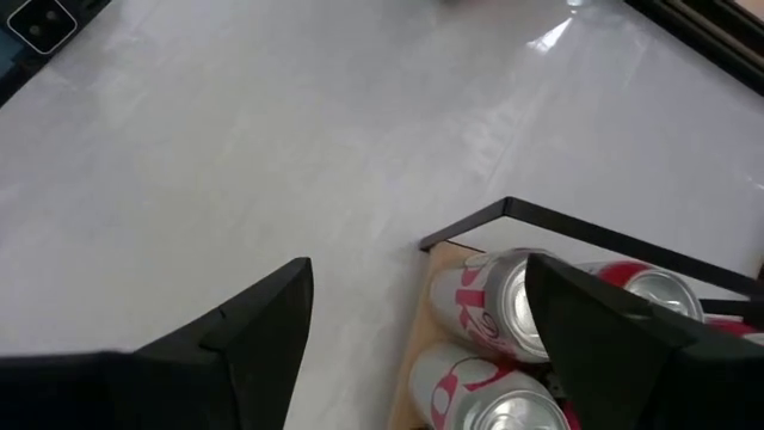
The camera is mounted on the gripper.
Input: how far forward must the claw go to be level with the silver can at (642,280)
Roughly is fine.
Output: About 10 cm
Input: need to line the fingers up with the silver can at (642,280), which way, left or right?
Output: Right
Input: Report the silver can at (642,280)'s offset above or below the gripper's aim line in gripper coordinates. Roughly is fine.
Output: 6 cm down
